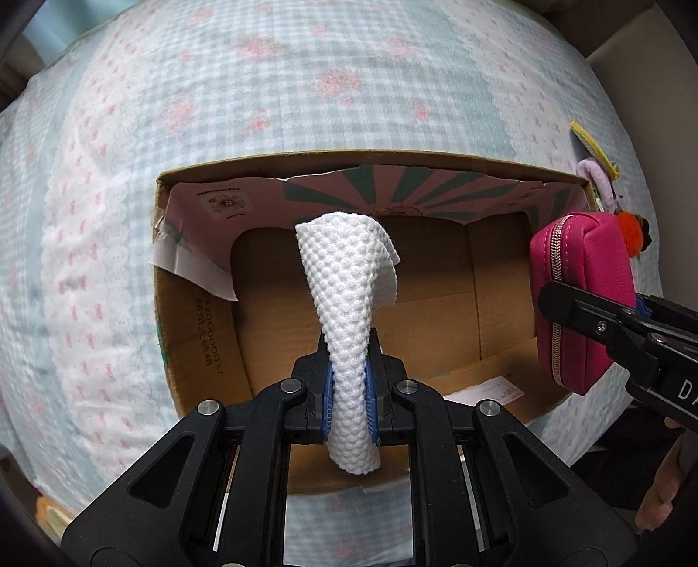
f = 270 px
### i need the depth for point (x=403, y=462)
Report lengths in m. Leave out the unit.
0.120

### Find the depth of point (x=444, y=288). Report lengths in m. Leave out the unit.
0.225

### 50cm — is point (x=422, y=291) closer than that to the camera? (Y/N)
Y

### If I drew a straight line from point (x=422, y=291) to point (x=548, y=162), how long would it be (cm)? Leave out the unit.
26.3

